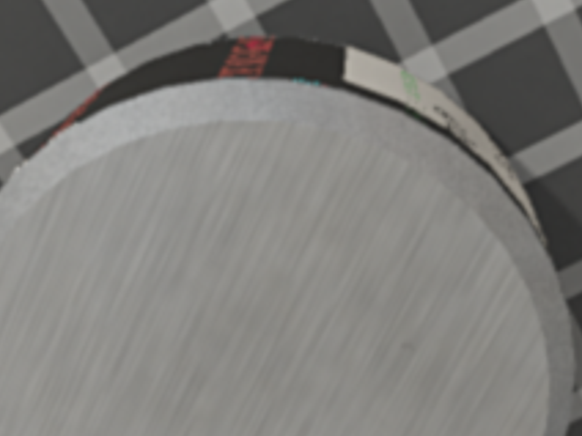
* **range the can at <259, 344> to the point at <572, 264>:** 0.058m
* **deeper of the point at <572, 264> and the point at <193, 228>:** the point at <572, 264>
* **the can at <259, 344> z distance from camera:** 0.149m
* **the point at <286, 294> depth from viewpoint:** 0.146m
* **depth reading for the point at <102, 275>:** 0.147m
